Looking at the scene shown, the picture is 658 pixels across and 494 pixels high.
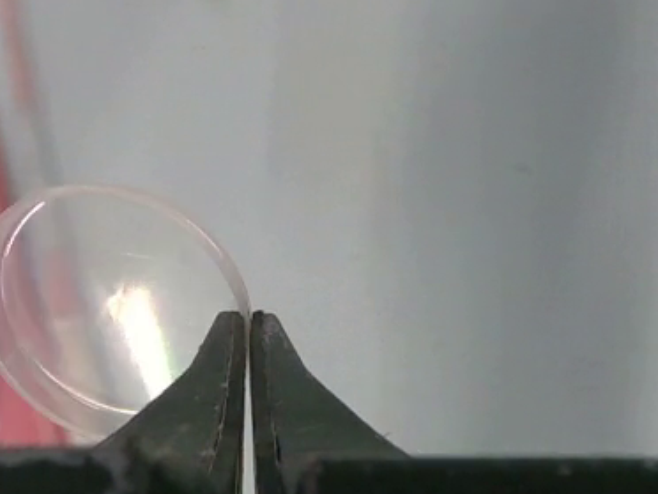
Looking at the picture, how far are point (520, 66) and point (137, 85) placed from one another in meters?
0.224

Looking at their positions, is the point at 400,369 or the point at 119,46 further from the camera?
the point at 119,46

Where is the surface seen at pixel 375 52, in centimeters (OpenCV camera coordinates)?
(2.2, -9.4, 33.8)

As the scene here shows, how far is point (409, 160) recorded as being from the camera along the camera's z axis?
333mm

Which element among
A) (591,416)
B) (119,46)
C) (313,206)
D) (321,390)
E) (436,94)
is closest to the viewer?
(321,390)

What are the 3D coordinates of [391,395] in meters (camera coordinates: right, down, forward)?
(0.030, 0.072, 0.341)

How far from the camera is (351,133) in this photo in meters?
0.346

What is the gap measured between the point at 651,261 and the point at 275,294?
0.178 meters

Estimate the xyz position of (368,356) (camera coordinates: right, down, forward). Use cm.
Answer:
(1.9, 5.4, 34.6)

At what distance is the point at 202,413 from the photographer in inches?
3.46

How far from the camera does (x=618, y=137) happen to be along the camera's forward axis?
0.292m

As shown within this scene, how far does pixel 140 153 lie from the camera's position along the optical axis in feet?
1.344

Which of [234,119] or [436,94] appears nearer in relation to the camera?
[436,94]

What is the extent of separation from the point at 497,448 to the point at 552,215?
107 millimetres

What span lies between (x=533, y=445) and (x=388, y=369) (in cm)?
7.3

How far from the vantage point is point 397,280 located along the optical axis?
0.338 metres

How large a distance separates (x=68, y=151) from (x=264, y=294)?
17.4 centimetres

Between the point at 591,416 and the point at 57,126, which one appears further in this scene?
the point at 57,126

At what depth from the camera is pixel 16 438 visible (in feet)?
1.495

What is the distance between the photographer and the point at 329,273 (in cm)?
35.4

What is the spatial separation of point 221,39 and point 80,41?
0.113m

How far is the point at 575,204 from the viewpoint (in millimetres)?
300

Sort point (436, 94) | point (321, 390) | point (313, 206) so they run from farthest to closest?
point (313, 206), point (436, 94), point (321, 390)
